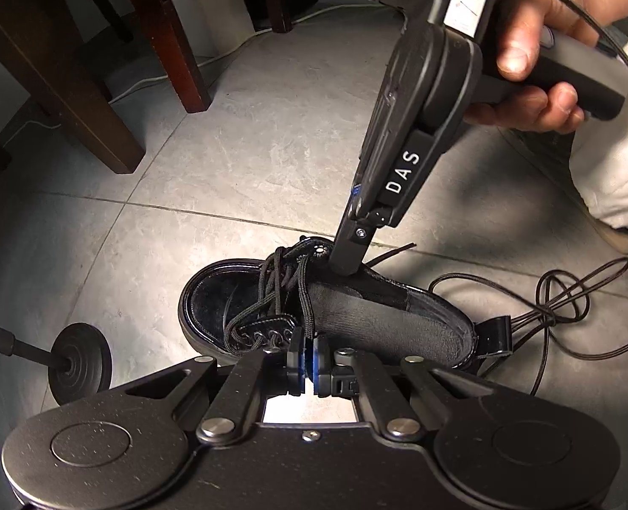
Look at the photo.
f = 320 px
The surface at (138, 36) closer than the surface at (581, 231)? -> no
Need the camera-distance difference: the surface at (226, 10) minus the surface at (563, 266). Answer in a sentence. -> Seen from the camera, the surface at (226, 10) lies further off than the surface at (563, 266) by about 23.1cm.
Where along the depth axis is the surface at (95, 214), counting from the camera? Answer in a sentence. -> The z-distance from the camera to the surface at (95, 214) is 39.4cm.
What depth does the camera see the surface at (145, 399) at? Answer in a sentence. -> From the viewpoint of this photo, the surface at (145, 399) is 6.3cm away.
